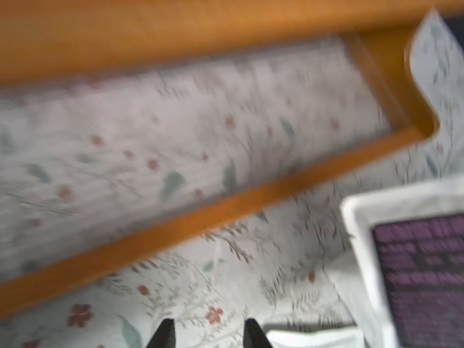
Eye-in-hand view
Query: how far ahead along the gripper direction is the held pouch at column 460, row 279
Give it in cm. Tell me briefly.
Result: Something like 1.4 cm.
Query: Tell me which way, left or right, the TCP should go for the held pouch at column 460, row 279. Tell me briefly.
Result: Right.
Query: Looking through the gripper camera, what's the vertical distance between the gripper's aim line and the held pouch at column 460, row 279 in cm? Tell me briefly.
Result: Roughly 1.2 cm up.
